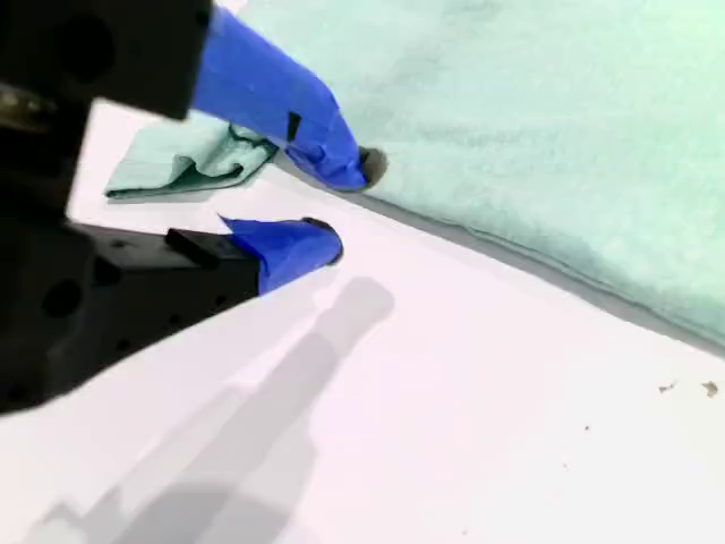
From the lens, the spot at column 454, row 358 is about 13.0 cm away.
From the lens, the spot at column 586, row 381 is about 11.5 cm away.
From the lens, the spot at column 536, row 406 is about 11.4 cm away.
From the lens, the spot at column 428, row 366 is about 13.1 cm away.
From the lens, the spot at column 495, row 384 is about 12.1 cm away.
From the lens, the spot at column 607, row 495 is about 9.8 cm away.
